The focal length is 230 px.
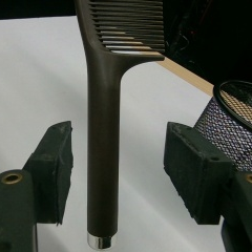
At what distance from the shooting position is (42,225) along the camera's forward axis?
6.75 inches

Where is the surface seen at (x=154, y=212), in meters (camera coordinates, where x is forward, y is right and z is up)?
(0.211, 0.026, -0.079)

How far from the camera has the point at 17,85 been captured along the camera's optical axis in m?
0.288

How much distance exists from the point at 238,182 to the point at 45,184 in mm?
57

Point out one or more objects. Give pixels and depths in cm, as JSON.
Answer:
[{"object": "small silver cap", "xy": [102, 241], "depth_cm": 12.6}, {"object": "handle", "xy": [103, 157], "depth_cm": 11.7}]

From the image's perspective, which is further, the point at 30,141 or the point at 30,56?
the point at 30,56

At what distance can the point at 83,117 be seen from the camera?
0.280m

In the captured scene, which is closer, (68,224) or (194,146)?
(194,146)

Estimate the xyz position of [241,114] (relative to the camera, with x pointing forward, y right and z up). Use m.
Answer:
(0.250, 0.119, 0.013)

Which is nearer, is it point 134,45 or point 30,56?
point 134,45

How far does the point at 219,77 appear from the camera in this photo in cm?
164.1

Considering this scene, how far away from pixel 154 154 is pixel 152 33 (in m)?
0.168

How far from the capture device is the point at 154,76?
1.369 ft

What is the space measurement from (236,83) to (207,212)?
0.610ft

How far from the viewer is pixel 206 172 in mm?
74

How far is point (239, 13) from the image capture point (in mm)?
1506

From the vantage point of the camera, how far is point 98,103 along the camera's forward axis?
11.2 centimetres

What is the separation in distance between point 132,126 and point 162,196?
99 millimetres
